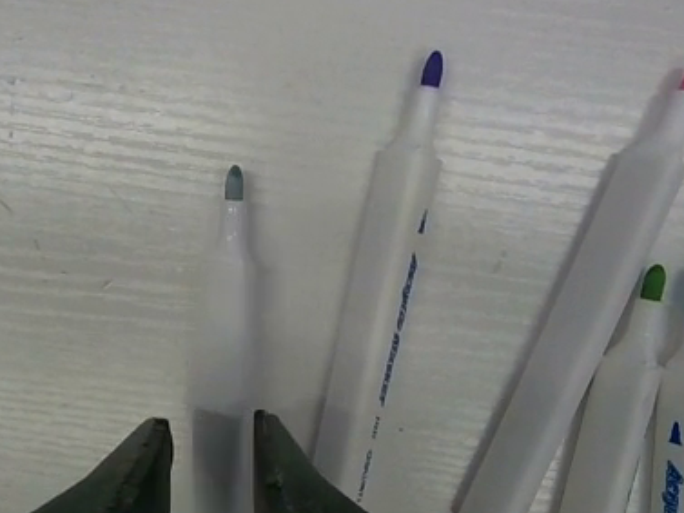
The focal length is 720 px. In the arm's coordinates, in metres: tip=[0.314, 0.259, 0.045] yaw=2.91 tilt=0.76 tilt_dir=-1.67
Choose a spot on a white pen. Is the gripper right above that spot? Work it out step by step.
White pen: at (229, 329)
Where the gripper would land: (223, 416)
Gap right in the picture: about 0.002 m
Gap up in the picture: about 0.021 m
Picture right, in the arm's axes = (cos(yaw), sin(yaw)) = (cos(2.91), sin(2.91)) = (-0.973, 0.230)
Picture up, in the arm's axes = (-sin(yaw), cos(yaw)) = (-0.230, -0.973)
Move = gap right * picture right + gap up * picture up = 0.002 * (-0.973, 0.230) + 0.021 * (-0.230, -0.973) = (-0.007, -0.020) m
New position = tip + move = (0.314, 0.259) + (-0.007, -0.020) = (0.307, 0.239) m
Length of the move = sqrt((-0.007)^2 + (-0.020)^2) = 0.021 m
Lined up (within 0.02 m)? 0.021 >= 0.02, so no
